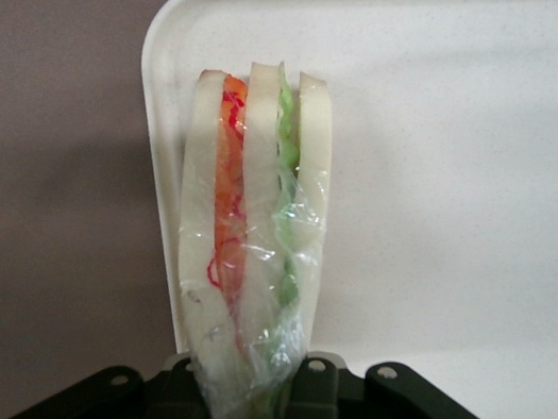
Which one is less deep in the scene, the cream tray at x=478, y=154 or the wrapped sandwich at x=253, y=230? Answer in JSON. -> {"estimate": "wrapped sandwich"}
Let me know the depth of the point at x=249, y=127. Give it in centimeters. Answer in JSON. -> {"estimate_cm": 13.9}
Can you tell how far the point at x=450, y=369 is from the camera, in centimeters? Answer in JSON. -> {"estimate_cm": 21.9}
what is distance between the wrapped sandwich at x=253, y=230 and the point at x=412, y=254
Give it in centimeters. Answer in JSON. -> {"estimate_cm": 10.7}
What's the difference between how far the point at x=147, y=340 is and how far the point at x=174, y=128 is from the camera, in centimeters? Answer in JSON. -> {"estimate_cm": 4.0}
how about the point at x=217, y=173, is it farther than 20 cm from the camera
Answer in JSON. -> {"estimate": false}
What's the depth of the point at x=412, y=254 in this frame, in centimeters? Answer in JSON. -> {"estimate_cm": 20.0}
